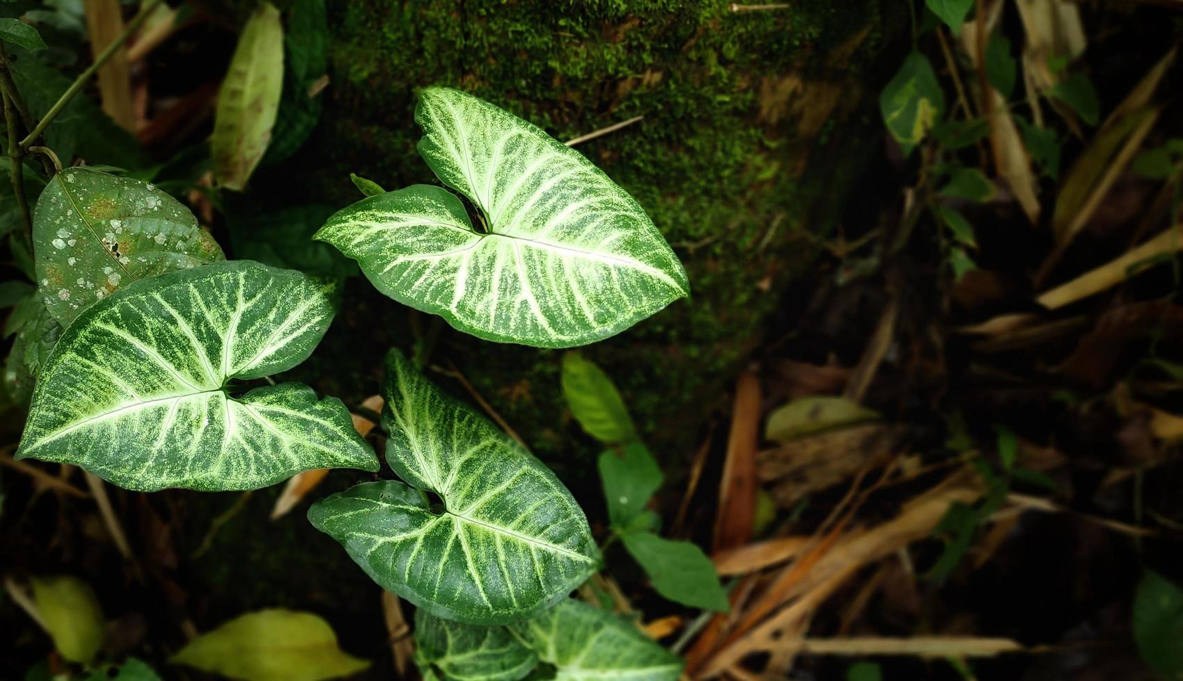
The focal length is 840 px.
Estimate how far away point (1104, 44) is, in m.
0.37
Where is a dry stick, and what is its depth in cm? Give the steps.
Position in the image: (108, 513)
Endpoints: (87, 471), (129, 559)
Apparent size = √((129 − 87)² + (559 − 471)²) = 98 px
Actual size ≈ 4.1 cm
Distance = focal length × actual size ÷ apparent size = 840 × 4.1 ÷ 98 = 35.1 cm
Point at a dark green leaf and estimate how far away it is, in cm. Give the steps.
Position in the image: (286, 239)
Endpoints: (226, 219), (356, 264)
Apparent size = √((356 − 226)² + (264 − 219)²) = 138 px
Actual size ≈ 4.7 cm
Distance = focal length × actual size ÷ apparent size = 840 × 4.7 ÷ 138 = 28.6 cm
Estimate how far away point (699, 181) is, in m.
0.30
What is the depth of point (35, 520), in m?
0.36
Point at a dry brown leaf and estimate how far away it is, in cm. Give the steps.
Position in the image: (320, 474)
Endpoints: (271, 518), (381, 396)
Apparent size = √((381 − 271)² + (518 − 396)²) = 164 px
Actual size ≈ 6.3 cm
Distance = focal length × actual size ÷ apparent size = 840 × 6.3 ÷ 164 = 32.3 cm
